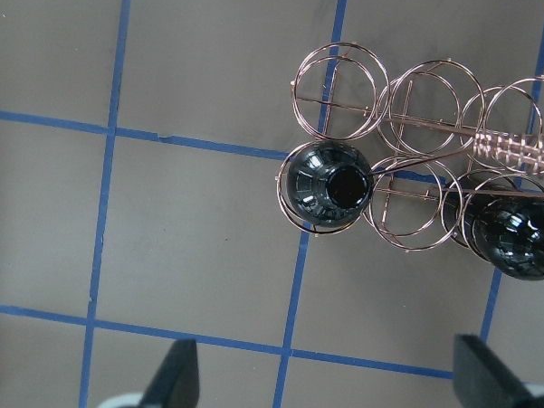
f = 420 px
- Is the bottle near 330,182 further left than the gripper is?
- No
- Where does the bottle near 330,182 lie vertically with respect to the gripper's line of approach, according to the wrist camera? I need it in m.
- Go 0.056 m up.
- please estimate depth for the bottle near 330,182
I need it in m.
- Roughly 0.242 m from the viewpoint.
